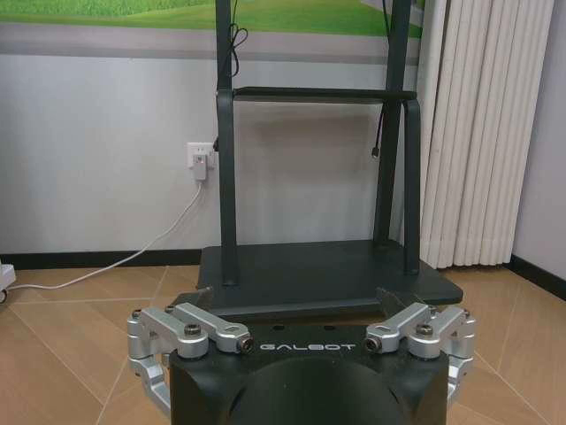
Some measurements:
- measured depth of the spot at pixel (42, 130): 108 centimeters
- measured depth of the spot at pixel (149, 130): 111 centimeters
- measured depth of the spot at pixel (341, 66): 112 centimeters
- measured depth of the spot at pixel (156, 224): 120 centimeters
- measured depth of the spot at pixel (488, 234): 117 centimeters
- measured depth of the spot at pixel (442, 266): 118 centimeters
